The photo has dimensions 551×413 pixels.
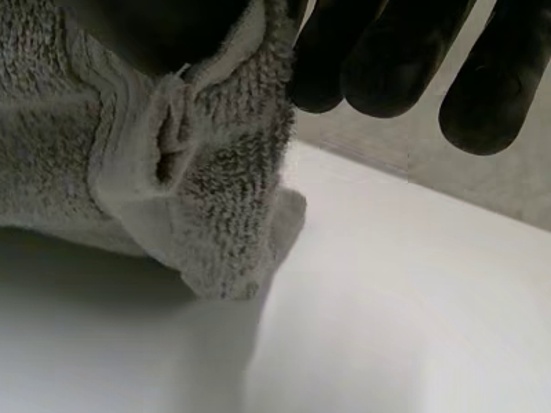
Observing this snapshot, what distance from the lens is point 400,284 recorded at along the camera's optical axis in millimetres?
417

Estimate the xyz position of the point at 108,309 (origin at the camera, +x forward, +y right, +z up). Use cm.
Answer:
(30.6, -9.0, -5.5)

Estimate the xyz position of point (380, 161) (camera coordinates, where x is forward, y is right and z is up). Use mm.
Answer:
(679, 134, 57)

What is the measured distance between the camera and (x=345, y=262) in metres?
0.43

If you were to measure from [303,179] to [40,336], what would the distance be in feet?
1.16

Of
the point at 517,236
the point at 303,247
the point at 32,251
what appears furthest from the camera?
the point at 517,236

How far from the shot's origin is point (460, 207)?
63.7cm

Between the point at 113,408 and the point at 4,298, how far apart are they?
91 millimetres

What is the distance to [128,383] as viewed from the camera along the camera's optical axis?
264mm

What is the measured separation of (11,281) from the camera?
1.002ft

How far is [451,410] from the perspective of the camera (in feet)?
0.98

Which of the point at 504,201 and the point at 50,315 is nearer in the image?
the point at 50,315

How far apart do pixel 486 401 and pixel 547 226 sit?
0.41 meters

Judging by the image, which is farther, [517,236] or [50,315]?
[517,236]

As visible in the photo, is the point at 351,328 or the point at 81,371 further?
the point at 351,328

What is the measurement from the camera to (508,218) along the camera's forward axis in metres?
0.66

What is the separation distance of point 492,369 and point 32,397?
0.26 metres

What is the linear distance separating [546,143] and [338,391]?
1.542 ft

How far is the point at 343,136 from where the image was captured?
680mm

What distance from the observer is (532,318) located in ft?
1.39

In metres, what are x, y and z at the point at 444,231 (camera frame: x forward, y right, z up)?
(0.547, 0.172, -0.026)

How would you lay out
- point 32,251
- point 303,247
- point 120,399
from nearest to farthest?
1. point 120,399
2. point 32,251
3. point 303,247

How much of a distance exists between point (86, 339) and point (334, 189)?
34.6 centimetres
